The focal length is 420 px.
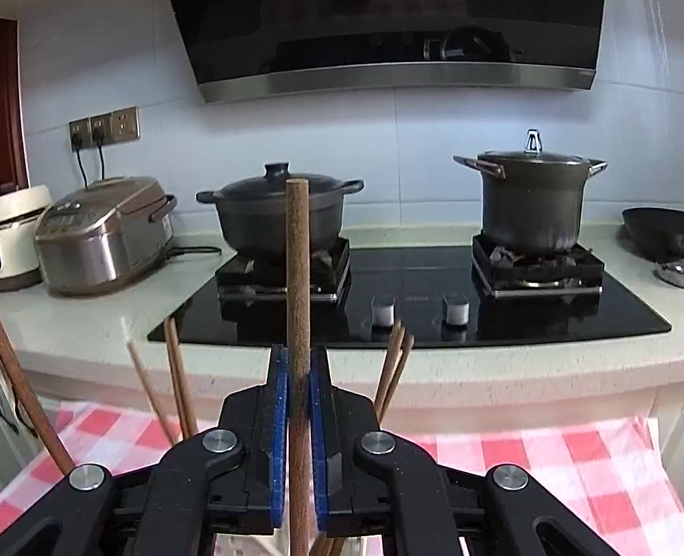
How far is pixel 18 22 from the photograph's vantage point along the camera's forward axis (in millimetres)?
902

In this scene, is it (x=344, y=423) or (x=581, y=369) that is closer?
(x=344, y=423)

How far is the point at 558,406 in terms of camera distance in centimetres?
47.4

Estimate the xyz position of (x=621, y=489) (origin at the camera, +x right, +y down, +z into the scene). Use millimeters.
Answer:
(326, 243, 361)

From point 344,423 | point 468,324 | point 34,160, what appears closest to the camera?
point 344,423

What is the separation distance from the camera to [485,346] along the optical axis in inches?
20.75

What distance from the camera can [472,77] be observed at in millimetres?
802

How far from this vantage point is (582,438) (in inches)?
18.04

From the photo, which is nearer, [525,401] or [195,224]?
[525,401]

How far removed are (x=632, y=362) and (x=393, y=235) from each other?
0.649 metres

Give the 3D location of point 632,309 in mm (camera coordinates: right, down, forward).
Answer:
(469, 56, 564)

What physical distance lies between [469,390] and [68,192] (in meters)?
1.234

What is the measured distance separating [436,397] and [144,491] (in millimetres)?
441

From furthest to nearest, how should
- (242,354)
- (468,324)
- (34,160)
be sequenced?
(34,160)
(468,324)
(242,354)

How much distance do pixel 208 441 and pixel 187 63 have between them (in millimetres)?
1097

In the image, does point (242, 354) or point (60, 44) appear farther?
point (60, 44)

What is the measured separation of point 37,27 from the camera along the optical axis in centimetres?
90.8

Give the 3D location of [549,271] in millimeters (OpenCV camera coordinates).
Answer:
(345, -7, 641)

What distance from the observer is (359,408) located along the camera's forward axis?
0.323ft

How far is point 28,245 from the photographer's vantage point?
2.671 ft

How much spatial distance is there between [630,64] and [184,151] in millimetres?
1214

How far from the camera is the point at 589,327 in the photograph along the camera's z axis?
0.535 metres

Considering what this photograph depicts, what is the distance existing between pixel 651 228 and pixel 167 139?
121.1 centimetres
